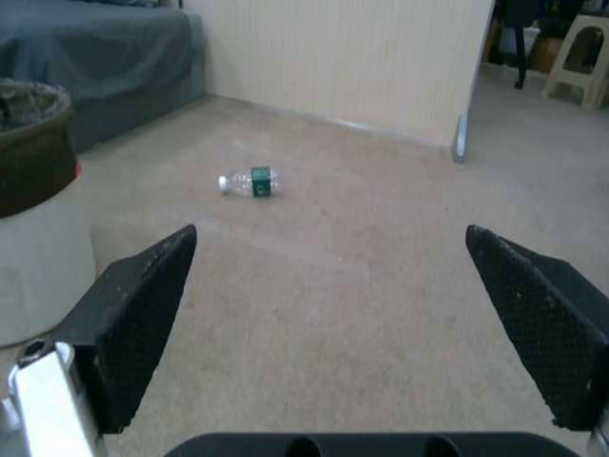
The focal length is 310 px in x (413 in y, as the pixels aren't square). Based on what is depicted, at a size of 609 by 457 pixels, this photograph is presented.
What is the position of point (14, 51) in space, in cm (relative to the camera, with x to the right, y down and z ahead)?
(-78.1, -35.7, 81.2)

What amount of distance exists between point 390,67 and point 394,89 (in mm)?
76

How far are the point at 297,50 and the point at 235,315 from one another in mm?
1163

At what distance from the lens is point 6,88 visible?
538mm

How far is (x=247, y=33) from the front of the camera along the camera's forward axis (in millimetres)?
1506

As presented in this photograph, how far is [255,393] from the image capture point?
0.479 m

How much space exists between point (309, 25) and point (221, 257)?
1043mm

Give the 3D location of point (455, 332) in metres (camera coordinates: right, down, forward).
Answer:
(0.301, 0.156, 0.614)

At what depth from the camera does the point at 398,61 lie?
1341 mm

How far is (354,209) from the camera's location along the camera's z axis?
3.054 ft

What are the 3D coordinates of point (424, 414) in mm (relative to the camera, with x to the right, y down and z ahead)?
(188, 221, 484)

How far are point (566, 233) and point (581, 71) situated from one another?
7.225ft

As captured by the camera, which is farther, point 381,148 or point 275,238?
point 381,148

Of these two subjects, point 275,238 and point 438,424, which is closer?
point 438,424

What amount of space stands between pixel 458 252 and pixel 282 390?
1.887ft

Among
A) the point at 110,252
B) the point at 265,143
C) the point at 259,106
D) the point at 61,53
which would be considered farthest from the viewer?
the point at 259,106

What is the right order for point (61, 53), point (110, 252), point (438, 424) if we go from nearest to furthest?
1. point (438, 424)
2. point (110, 252)
3. point (61, 53)

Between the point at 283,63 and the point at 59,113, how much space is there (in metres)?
1.178

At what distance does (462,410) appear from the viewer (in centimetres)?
49.3

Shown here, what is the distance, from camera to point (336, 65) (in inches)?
56.42

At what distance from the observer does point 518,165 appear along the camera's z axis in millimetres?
1356

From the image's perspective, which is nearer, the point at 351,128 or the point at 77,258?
the point at 77,258

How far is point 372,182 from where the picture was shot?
107.0cm
